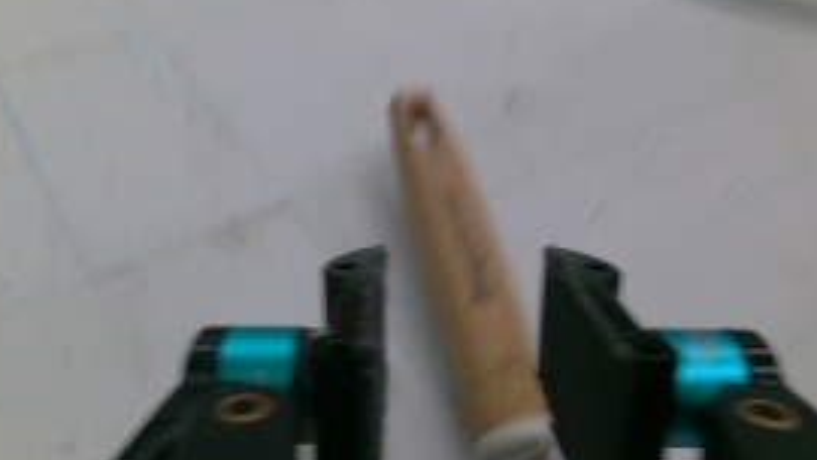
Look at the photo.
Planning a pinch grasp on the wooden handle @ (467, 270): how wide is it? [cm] Approximately 2.1 cm.
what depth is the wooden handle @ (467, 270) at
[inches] Roughly 6.9 in from the viewpoint.
